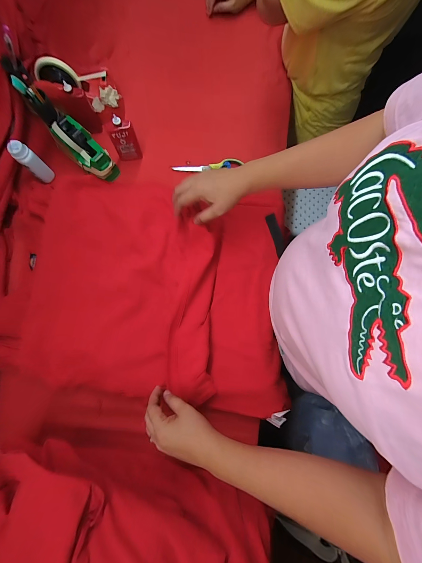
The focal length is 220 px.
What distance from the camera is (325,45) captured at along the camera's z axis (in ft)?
1.660

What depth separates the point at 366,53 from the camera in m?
0.527

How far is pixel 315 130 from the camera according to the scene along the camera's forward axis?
72.3 centimetres

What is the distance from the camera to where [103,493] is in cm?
33.5

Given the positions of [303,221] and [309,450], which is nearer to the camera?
[303,221]

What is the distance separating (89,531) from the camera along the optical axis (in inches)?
12.42

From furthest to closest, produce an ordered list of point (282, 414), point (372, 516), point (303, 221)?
1. point (303, 221)
2. point (282, 414)
3. point (372, 516)

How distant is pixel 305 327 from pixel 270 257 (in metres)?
0.283

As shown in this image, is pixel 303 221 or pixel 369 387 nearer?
pixel 369 387

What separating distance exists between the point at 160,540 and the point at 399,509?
1.043 ft

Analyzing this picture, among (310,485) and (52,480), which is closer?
(310,485)

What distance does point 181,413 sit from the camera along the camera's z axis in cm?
38.1

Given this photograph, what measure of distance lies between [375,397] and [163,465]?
43.3 centimetres

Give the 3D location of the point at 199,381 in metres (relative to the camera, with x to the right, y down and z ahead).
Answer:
(-0.024, 0.203, 0.457)

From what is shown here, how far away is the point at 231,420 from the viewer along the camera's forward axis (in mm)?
534

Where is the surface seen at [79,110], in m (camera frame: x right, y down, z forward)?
(-0.307, -0.399, 0.524)

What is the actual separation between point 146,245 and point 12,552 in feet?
1.638

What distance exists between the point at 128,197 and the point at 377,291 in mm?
524

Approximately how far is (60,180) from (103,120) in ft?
0.655

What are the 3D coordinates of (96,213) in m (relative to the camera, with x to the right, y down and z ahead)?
(-0.264, -0.157, 0.514)

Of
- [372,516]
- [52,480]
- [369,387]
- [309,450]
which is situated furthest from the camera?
[309,450]

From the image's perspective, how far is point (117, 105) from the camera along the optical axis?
54.8 cm

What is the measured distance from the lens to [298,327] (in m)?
0.297
